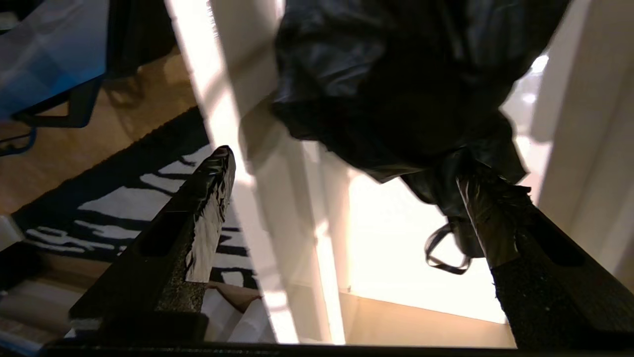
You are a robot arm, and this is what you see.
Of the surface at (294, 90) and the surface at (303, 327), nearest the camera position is the surface at (294, 90).
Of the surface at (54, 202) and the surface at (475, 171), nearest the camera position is the surface at (475, 171).
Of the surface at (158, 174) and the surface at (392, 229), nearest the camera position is the surface at (392, 229).
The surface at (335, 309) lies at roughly 298 mm from the camera.
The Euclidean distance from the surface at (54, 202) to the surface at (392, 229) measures 1233 mm.
